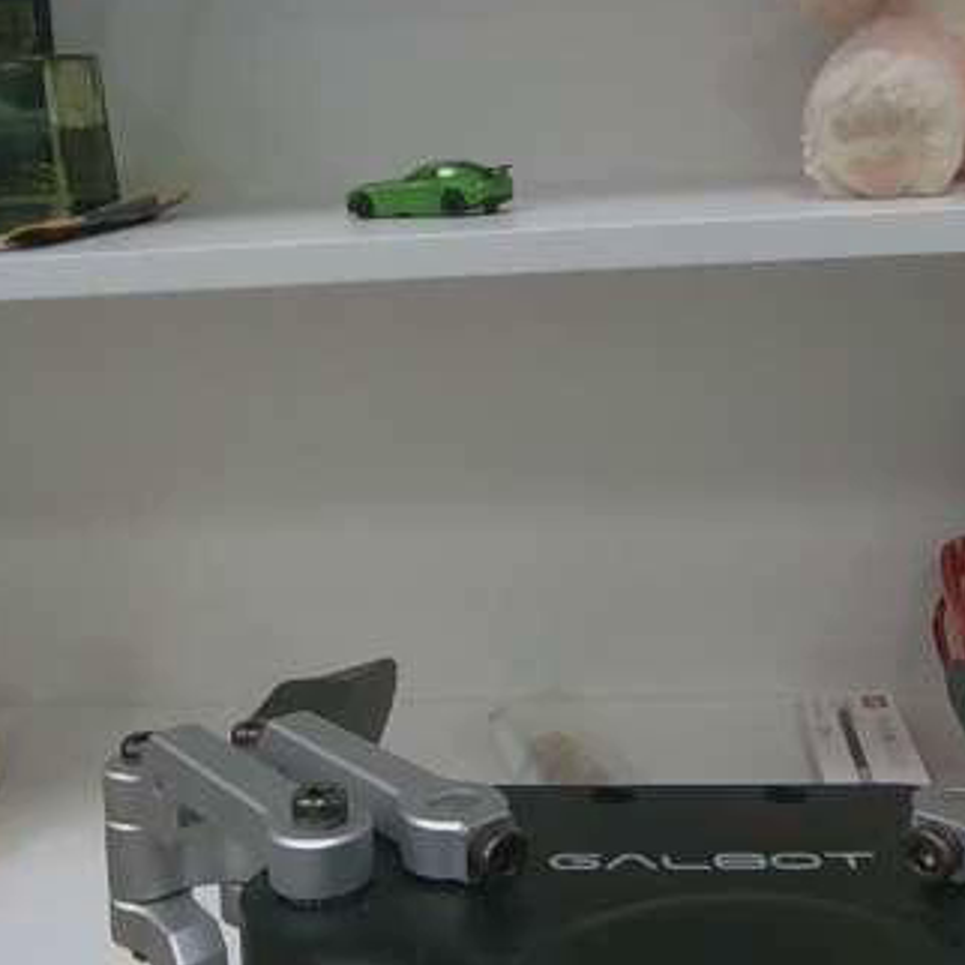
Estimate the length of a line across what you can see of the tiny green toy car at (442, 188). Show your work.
Physical size: about 7.7 cm
Edge pixels: (351, 194), (509, 185)
Size in pixels = sqrt((509 - 351)^2 + (194 - 185)^2) = 158 px
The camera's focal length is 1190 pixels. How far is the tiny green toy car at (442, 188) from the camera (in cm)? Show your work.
Depth = focal length * physical size / size in pixels = 1190 * 7.7 / 158 = 58.0 cm
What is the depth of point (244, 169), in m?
0.723
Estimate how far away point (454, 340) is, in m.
0.740
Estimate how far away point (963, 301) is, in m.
0.710
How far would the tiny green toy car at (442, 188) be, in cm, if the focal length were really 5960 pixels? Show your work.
Depth = focal length * physical size / size in pixels = 5960 * 7.7 / 158 = 290.5 cm
